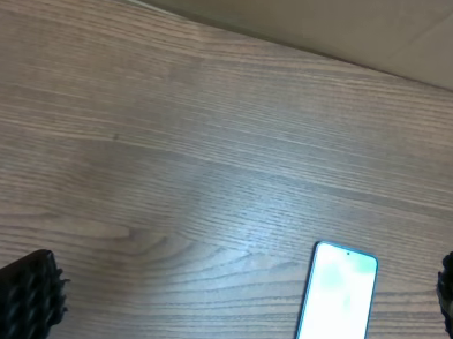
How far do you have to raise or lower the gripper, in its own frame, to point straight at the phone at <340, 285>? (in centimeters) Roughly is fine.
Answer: down 25 cm
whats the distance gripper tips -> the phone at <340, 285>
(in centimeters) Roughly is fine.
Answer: 36 cm
